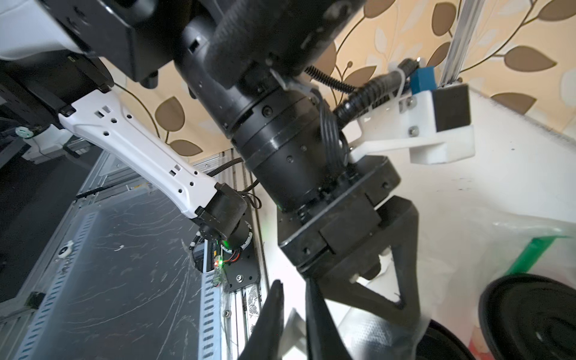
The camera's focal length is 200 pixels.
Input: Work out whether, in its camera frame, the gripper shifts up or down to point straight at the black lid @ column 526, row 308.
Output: Down
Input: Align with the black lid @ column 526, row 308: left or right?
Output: Right
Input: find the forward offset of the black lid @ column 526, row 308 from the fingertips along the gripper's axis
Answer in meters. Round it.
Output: Approximately 0.04 m
